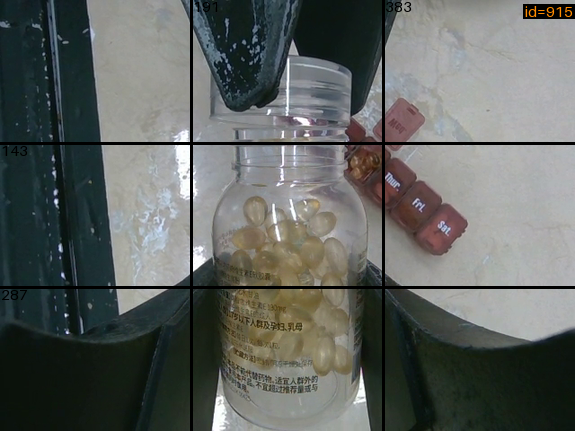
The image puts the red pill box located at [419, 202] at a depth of 29.4 cm.
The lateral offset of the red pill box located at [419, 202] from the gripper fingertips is 10.5 cm to the right.
